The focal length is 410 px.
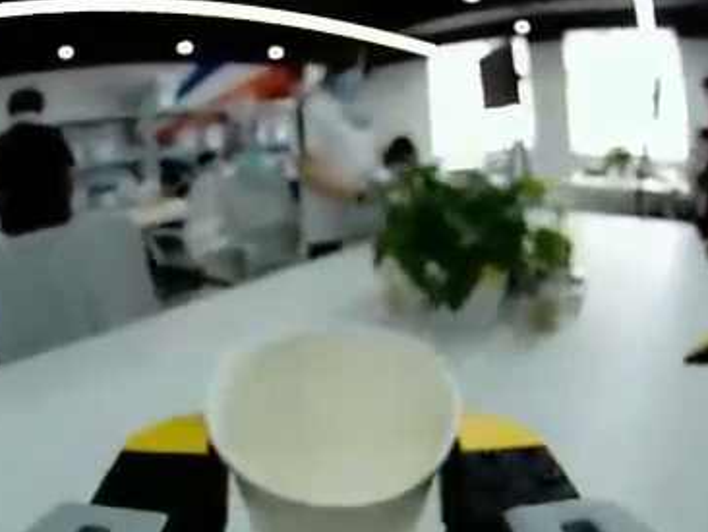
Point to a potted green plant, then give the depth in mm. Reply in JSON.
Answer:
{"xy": [465, 240], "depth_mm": 642}

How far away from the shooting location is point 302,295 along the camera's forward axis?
3.323 feet

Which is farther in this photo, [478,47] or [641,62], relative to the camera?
[478,47]

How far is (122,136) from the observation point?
4201 millimetres

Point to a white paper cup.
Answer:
(333, 449)

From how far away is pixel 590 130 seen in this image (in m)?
4.44

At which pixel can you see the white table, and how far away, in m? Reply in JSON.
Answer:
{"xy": [47, 403], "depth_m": 0.530}

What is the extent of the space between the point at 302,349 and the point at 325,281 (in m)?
0.99

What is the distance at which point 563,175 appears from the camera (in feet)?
15.89

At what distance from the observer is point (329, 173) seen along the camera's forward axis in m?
1.43

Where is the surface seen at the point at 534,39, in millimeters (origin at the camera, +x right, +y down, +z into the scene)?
(2519, -2985, 4580)

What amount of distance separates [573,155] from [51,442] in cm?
564.2

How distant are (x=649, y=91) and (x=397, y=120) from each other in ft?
12.24

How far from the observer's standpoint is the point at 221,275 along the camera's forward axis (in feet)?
8.27

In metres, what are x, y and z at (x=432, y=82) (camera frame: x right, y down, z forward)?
(1.204, -2.693, 5.612)

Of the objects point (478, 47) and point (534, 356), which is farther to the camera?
point (478, 47)

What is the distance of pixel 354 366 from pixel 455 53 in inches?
243.31

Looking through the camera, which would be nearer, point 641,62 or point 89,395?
point 89,395

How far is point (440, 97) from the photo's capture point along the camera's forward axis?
559.4cm

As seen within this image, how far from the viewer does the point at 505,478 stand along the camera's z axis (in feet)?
0.24
